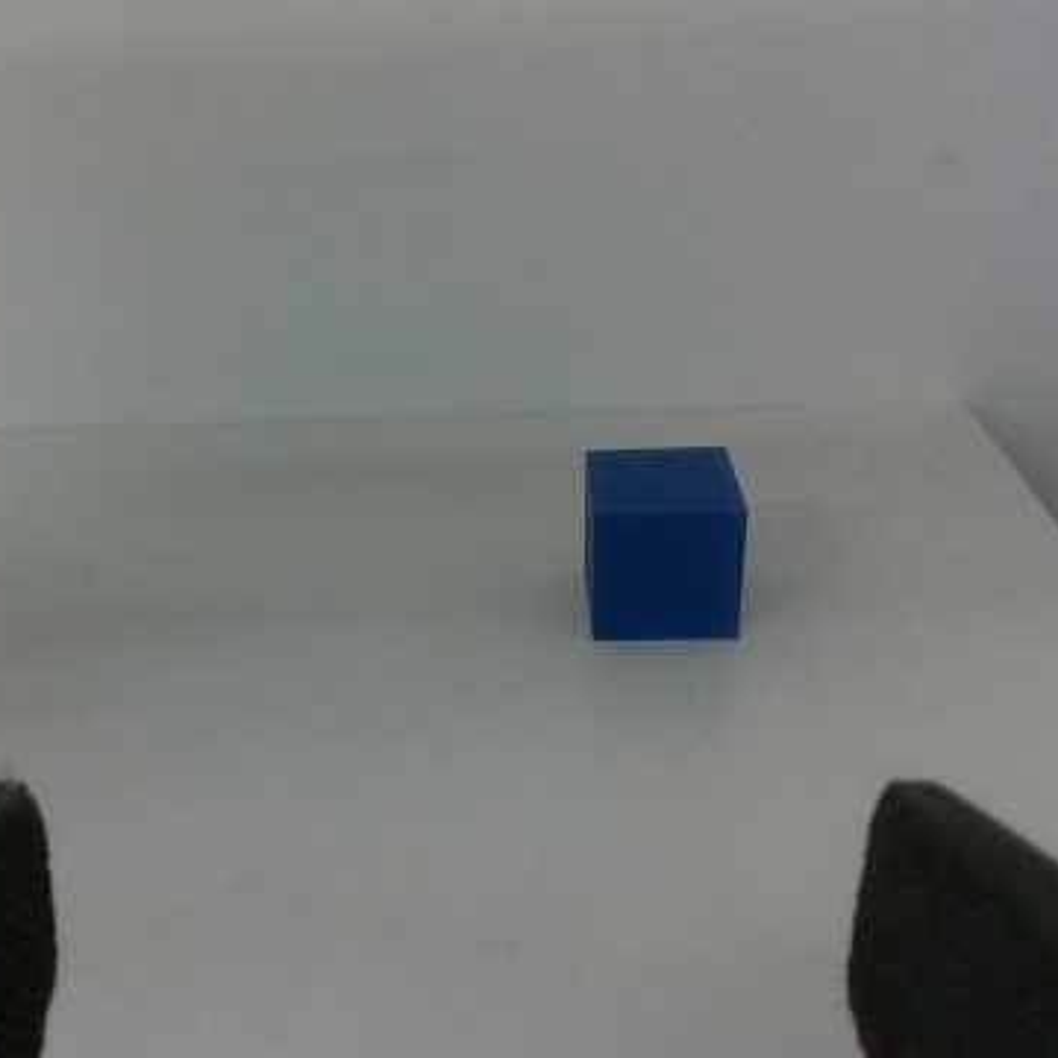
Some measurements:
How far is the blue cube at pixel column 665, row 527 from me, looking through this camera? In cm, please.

43.1 centimeters.

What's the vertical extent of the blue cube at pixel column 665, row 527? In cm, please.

5.3 centimeters.

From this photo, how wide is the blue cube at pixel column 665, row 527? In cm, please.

5.1 centimeters.

